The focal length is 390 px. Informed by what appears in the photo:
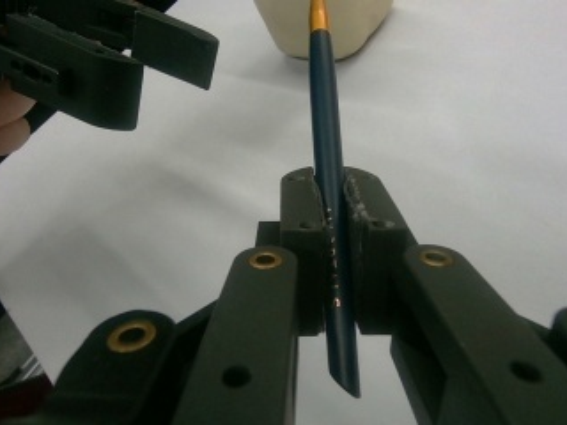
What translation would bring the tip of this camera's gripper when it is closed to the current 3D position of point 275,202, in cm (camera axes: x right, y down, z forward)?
(-1.8, -1.2, 12.5)

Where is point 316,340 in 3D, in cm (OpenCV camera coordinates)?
(1.5, 6.0, 17.9)

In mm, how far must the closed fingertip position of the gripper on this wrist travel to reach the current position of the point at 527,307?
98

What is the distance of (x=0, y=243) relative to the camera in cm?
34.2

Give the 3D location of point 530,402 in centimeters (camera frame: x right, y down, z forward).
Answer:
(2.8, 2.1, 4.2)

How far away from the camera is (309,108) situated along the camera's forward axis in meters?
0.275

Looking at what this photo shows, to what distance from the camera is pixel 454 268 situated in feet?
0.227

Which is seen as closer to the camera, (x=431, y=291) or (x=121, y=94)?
(x=431, y=291)

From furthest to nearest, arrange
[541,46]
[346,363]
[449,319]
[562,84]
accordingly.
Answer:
[541,46], [562,84], [346,363], [449,319]

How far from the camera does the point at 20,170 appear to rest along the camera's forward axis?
405 mm

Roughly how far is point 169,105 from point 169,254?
168mm

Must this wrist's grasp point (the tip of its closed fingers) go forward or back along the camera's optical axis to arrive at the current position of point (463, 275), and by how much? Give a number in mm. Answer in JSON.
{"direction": "back", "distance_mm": 45}

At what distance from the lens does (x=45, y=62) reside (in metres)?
0.115

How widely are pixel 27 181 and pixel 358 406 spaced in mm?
379

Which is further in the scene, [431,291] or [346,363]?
[346,363]

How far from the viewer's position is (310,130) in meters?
0.262

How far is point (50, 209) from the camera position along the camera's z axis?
33.9 centimetres

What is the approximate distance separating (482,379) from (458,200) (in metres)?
0.158

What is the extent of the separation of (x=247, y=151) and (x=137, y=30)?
0.387 ft

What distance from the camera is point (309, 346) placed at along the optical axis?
7.05 inches

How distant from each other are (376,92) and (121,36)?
0.518 feet

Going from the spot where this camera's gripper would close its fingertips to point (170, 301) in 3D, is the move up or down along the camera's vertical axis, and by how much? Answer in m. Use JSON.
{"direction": "down", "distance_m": 0.046}

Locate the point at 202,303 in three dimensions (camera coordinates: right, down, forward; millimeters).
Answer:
(-45, 51, 218)

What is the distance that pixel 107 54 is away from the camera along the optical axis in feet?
0.375

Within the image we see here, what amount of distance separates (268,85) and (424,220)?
0.594 ft

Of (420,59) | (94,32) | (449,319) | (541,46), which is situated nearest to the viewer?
(449,319)

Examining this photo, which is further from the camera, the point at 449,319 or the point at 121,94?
the point at 121,94
